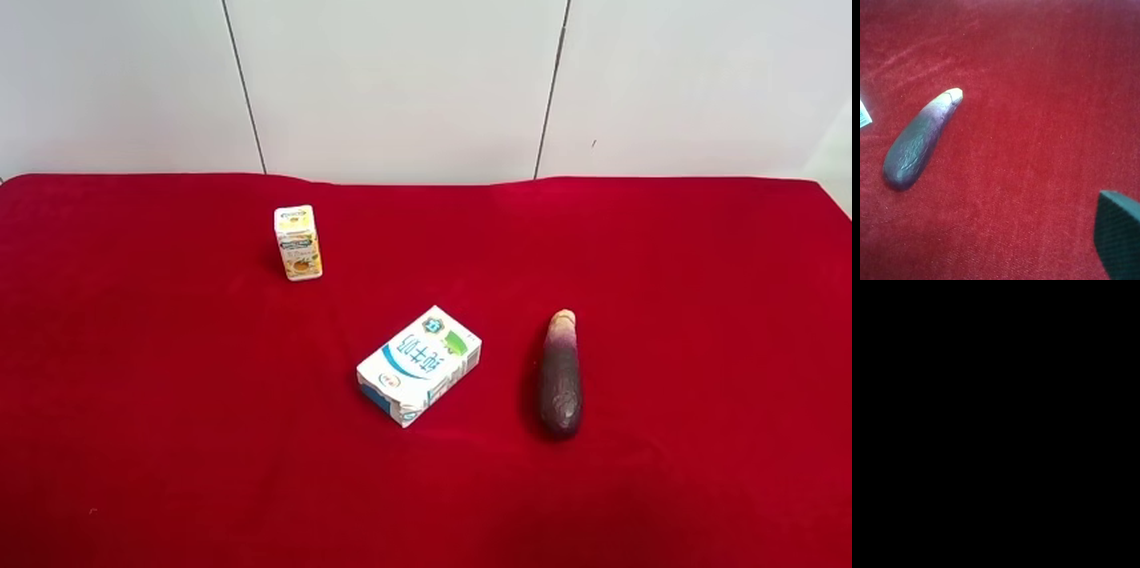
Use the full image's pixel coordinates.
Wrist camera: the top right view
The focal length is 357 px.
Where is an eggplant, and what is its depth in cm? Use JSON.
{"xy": [919, 140], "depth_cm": 39.6}
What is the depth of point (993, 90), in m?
0.488
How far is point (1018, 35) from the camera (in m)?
0.549
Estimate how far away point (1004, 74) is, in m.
0.504
